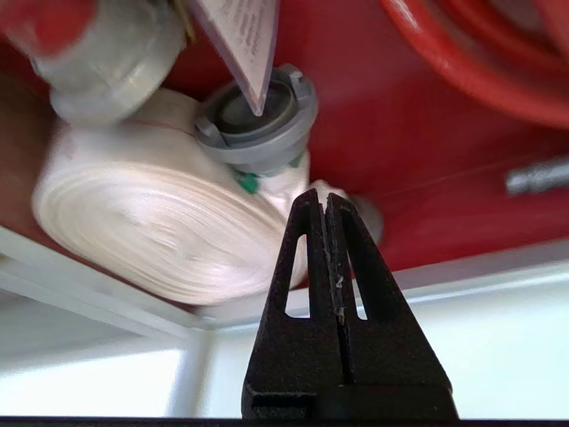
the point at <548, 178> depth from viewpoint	39.2 centimeters
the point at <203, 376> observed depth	45.3 centimeters
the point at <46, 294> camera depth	38.1 centimeters
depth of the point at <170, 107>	33.2 centimeters
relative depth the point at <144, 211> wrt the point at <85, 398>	-26.8 centimeters
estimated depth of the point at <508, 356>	33.3 centimeters
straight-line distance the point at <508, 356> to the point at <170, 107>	36.4 centimeters
